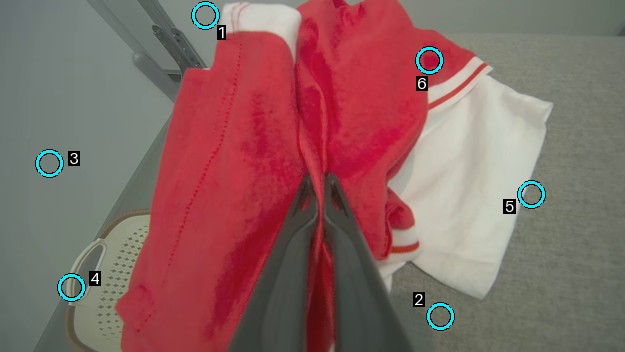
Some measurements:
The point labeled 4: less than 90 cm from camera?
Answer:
yep
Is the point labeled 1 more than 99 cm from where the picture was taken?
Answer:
nope
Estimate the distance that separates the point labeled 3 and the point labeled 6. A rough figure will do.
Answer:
around 63 cm
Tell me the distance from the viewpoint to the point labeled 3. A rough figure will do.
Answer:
around 42 cm
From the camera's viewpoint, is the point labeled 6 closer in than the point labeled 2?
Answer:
nope
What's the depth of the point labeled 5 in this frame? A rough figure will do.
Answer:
around 12 cm
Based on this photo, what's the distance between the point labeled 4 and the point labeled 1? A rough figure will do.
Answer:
around 63 cm
